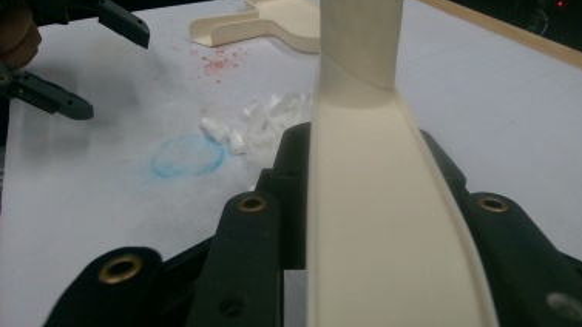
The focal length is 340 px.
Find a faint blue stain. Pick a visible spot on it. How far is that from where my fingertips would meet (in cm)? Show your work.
Where the fingertips would meet: at (352, 167), depth ≈ 11.2 cm
Faint blue stain: at (189, 156), depth ≈ 23.2 cm
Ahead = object depth - fingertip depth = 23.2 - 11.2 = 12.0 cm
Right of the fingertips ≈ -10.4 cm
Down from the fingertips ≈ 0.1 cm
Distance = √(ahead² + right² + down²) = √(12.0² + (-10.4)² + 0.1²) = 15.9 cm
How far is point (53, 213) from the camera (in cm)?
19.3
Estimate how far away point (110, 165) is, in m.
0.223
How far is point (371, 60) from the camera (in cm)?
10.7
